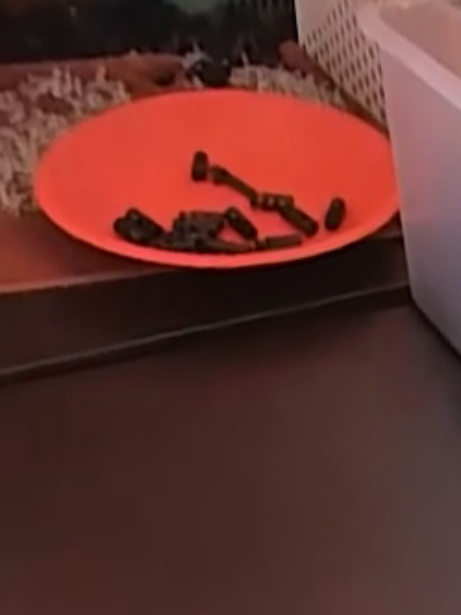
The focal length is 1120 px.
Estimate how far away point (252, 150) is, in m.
0.605
